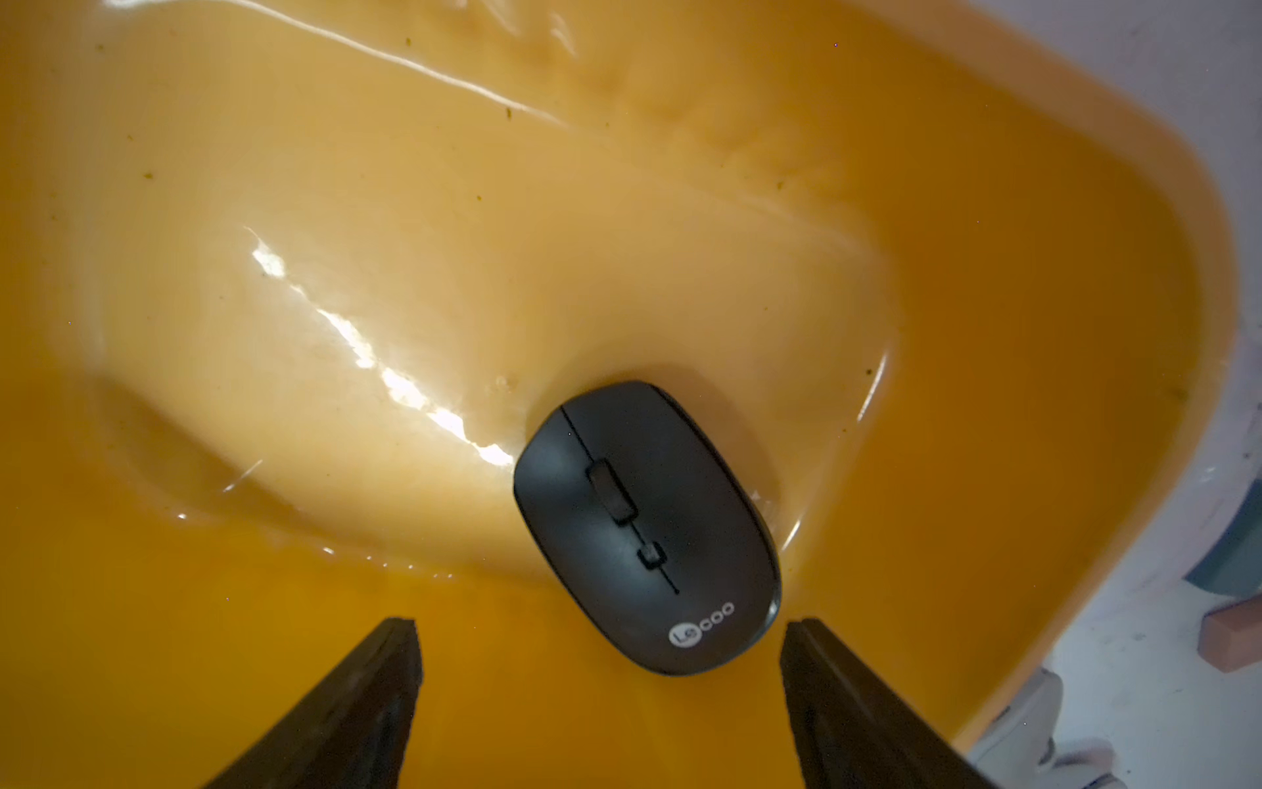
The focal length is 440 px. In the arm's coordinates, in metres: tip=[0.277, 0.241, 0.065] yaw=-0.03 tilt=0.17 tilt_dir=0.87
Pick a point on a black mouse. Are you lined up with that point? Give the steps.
Black mouse: pixel (637, 511)
Where the gripper would land: (608, 540)
Error right in the image ~ 0.008 m
Error up in the image ~ 0.009 m
Image right, in the arm's axes = (cos(yaw), sin(yaw)) = (cos(-0.03), sin(-0.03)) = (1.000, -0.030)
Image up, in the arm's axes = (-sin(yaw), cos(yaw)) = (0.030, 1.000)
Move = error right * image right + error up * image up = 0.008 * (1.000, -0.030) + 0.009 * (0.030, 1.000) = (0.008, 0.009) m
Target = tip + move = (0.277, 0.241) + (0.008, 0.009) = (0.285, 0.250) m
Distance to move = sqrt(0.008**2 + 0.009**2) = 0.012 m
Lined up (within 0.02 m)? 0.012 < 0.02, so yes
